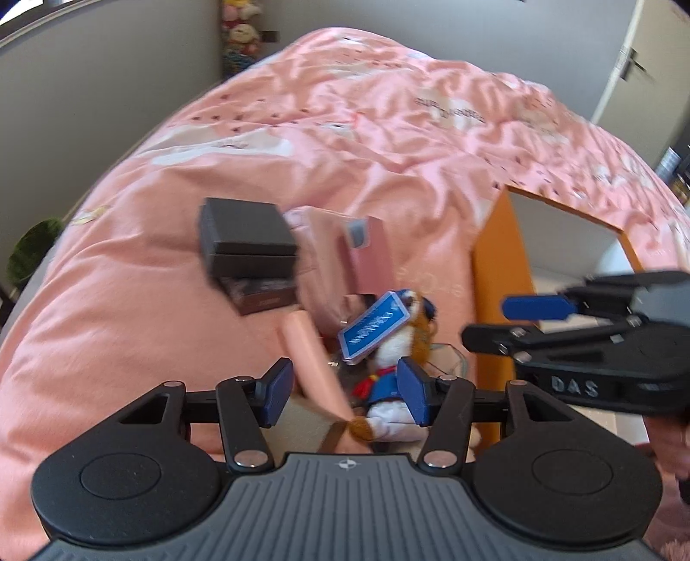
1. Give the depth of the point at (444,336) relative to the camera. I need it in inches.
About 12.9 inches.
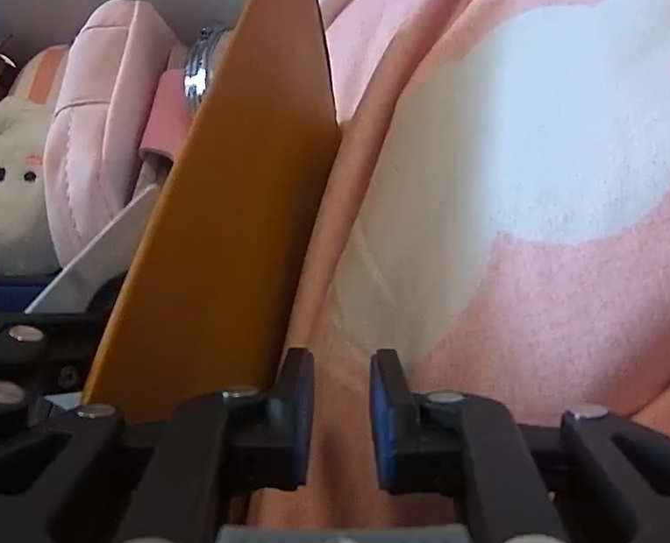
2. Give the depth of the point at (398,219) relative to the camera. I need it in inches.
About 7.8 inches.
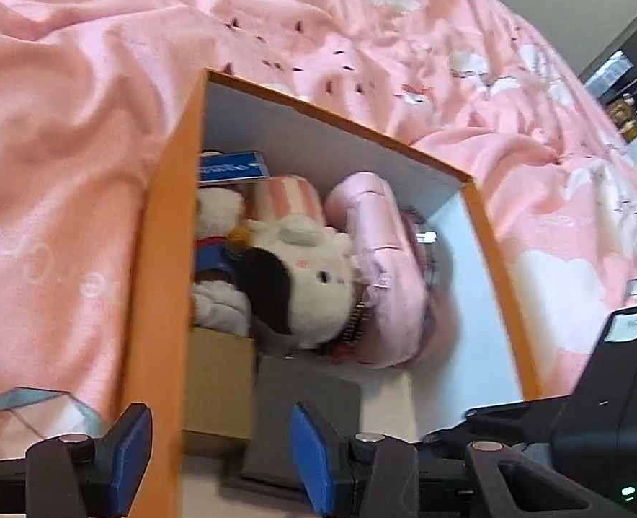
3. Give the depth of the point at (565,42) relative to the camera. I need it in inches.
About 88.8 inches.
